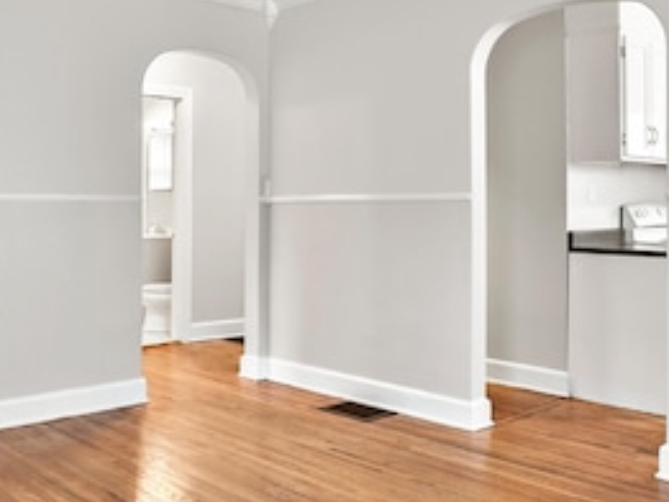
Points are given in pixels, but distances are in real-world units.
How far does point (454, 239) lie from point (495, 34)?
110cm

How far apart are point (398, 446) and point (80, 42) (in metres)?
2.73

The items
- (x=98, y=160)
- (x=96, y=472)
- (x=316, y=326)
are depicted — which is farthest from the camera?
(x=316, y=326)

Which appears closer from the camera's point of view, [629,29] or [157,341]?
[629,29]

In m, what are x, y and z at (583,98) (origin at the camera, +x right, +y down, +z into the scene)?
(1.46, -0.94, 5.33)

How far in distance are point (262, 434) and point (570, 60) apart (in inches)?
118

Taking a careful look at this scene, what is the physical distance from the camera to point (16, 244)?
4.10 metres

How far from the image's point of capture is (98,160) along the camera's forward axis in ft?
14.6

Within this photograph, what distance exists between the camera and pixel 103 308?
4512mm

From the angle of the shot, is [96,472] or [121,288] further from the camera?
[121,288]

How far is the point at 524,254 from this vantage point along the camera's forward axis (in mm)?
5556

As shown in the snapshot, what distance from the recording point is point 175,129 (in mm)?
6978

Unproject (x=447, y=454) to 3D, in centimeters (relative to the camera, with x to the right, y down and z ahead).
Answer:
(50, 96, 409)

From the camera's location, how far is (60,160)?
426cm

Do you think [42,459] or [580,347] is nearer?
[42,459]

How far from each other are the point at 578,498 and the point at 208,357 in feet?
11.0

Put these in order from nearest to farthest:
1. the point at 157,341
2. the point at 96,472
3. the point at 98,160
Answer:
the point at 96,472
the point at 98,160
the point at 157,341

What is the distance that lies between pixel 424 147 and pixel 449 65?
0.46 meters

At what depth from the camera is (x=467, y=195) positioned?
4.54 meters

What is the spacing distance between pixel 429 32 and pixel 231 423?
241 centimetres

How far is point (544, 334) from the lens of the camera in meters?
5.49

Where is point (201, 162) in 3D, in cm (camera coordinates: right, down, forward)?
(-118, -78, 699)

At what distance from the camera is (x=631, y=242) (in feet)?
18.5
